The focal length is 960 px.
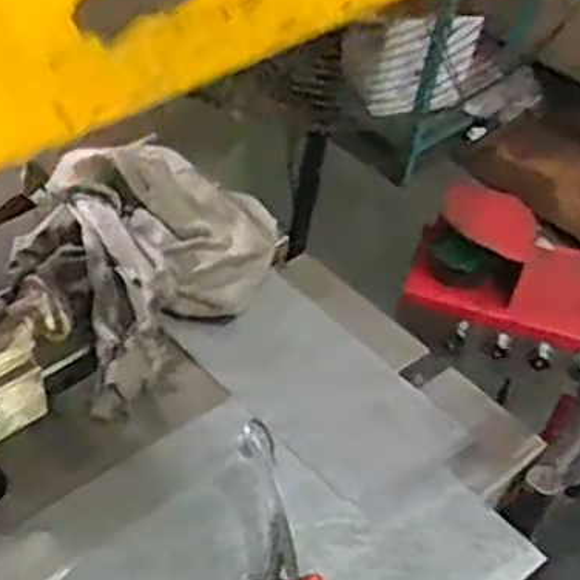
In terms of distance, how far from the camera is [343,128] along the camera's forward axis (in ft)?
8.846

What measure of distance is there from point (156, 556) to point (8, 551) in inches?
4.07

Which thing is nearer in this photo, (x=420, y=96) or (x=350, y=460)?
(x=350, y=460)

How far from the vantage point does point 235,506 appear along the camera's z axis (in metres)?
0.701

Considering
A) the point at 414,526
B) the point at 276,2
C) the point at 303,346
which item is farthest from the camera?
the point at 303,346

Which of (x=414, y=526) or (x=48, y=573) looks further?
(x=414, y=526)

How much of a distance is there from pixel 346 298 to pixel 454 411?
146 millimetres

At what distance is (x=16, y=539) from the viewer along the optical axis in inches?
25.79

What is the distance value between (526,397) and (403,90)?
1409 millimetres

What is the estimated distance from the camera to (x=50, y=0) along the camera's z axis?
31.2cm

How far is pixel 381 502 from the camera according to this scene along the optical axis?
0.725 m

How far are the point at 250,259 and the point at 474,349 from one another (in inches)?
21.16

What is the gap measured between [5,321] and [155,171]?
32.2 centimetres

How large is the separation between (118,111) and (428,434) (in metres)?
0.483

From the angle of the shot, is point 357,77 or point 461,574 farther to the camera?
point 357,77

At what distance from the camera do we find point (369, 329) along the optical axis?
2.834 feet

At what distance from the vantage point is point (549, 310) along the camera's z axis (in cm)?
123.7

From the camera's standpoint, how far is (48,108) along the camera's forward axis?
0.336 m

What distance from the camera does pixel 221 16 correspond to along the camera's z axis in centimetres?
37.4

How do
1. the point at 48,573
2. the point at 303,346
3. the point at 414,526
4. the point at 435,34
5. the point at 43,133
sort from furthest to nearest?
the point at 435,34
the point at 303,346
the point at 414,526
the point at 48,573
the point at 43,133

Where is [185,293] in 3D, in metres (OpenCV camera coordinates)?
(-0.090, 0.004, 0.825)

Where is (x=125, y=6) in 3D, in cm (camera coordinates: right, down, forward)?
(-5.6, -9.6, 33.6)

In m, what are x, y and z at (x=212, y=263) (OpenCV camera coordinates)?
(-0.068, -0.023, 0.845)
